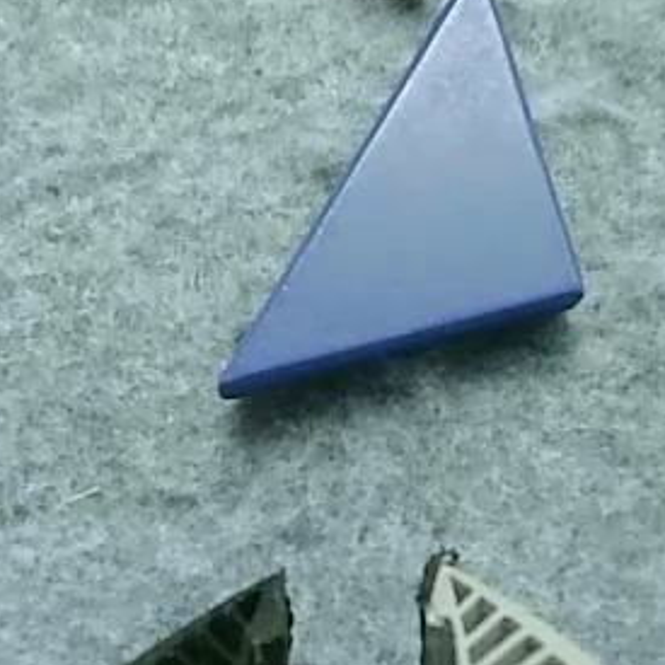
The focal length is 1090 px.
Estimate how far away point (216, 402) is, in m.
0.144
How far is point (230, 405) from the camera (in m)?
0.143
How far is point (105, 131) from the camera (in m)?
0.150
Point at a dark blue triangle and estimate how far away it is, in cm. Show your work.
Position in the image: (434, 230)
Endpoints: (343, 178), (560, 311)
Span in the image = √((560 - 343)² + (311 - 178)²) = 255 px
Actual span ≈ 3.2 cm
Depth = focal length · actual span / span in the image = 1090 · 3.2 / 255 = 13.7 cm
